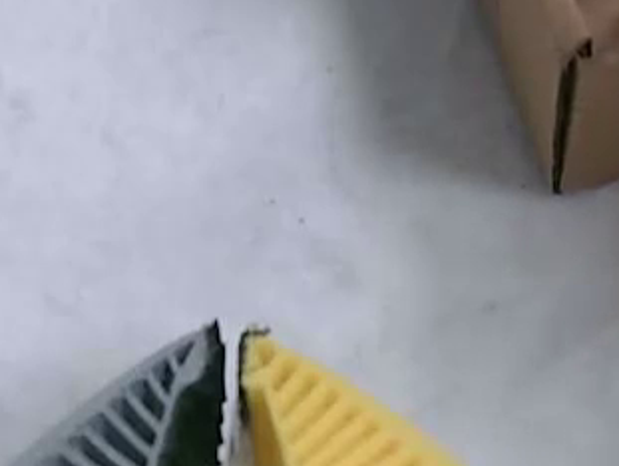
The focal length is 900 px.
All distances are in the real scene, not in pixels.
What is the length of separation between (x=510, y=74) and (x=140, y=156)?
83 mm

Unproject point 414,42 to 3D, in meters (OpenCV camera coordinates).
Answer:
(0.024, -0.043, 0.201)

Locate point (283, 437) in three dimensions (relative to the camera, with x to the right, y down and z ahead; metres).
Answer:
(-0.003, 0.025, 0.112)

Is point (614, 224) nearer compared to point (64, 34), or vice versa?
point (614, 224)

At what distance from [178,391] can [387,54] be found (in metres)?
0.109

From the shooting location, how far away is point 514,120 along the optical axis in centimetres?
18.9

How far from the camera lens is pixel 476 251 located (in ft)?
0.588

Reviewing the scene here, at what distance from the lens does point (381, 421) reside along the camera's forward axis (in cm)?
11.3

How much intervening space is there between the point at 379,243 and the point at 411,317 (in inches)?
0.66

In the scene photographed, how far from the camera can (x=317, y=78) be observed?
0.202 meters

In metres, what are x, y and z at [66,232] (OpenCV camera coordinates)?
(-0.054, 0.000, 0.198)

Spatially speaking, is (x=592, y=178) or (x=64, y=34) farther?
(x=64, y=34)

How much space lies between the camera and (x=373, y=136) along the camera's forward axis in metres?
0.193

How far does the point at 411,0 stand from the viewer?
20.5 cm

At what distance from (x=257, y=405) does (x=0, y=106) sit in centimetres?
12.7

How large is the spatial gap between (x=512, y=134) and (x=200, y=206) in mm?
68

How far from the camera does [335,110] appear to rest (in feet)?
0.648

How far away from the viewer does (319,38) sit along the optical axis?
206 mm

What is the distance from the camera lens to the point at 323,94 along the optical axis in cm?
20.0

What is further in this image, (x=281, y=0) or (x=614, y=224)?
(x=281, y=0)

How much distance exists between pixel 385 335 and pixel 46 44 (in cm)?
11.3
